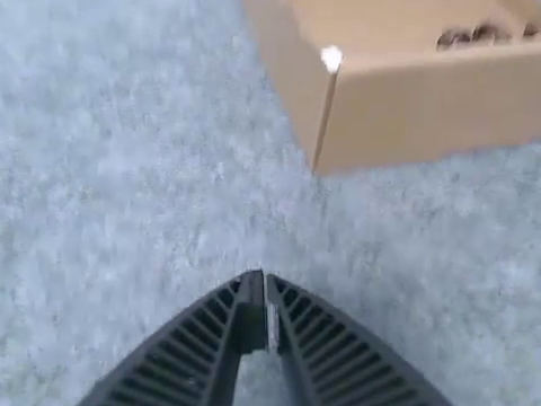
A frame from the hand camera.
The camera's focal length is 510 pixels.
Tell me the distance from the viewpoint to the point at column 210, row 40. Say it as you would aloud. twenty-one centimetres
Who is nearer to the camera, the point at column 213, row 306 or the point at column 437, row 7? the point at column 213, row 306
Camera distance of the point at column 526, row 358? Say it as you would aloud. eighteen centimetres
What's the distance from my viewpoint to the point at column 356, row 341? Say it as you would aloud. ten centimetres
